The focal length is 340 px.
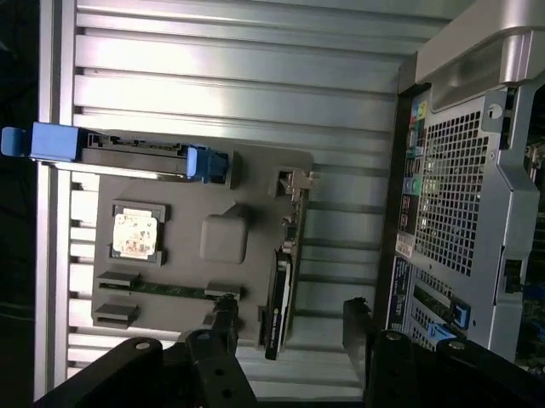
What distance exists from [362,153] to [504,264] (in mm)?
187

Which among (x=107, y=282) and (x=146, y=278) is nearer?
(x=107, y=282)

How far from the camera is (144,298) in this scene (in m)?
0.356

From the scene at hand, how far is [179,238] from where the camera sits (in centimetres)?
35.1

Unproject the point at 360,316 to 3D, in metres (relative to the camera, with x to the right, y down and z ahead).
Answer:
(0.034, 0.042, 0.128)

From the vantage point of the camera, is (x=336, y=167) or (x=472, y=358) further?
(x=336, y=167)

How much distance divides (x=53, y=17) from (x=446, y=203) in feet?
1.357

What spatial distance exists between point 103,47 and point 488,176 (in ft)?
1.197

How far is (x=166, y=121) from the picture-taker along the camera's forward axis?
0.346m

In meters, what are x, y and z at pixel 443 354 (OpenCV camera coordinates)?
(0.049, 0.041, 0.094)

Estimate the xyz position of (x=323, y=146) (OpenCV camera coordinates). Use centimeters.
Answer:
(5.4, -6.4, 35.0)

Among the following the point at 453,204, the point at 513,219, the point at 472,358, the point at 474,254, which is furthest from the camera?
the point at 453,204

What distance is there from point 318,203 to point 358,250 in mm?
67

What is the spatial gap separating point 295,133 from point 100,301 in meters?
0.274

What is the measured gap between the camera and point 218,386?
76 millimetres

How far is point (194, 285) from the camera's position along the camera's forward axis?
1.167ft

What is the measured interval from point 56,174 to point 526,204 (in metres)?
0.409

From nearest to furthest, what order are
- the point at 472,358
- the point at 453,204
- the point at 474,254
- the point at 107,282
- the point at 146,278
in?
the point at 472,358 < the point at 474,254 < the point at 453,204 < the point at 107,282 < the point at 146,278

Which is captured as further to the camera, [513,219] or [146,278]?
[146,278]

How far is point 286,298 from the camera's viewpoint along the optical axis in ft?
0.924

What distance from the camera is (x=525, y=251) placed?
0.622 ft

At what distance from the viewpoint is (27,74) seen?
1.157 metres

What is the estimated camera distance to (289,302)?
283 millimetres
